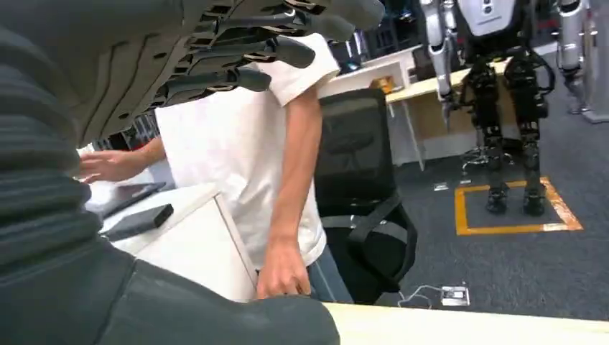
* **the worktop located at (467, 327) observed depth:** 15.8 inches
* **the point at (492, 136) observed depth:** 68.8 inches
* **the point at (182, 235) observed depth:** 16.5 inches
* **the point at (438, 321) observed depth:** 16.6 inches
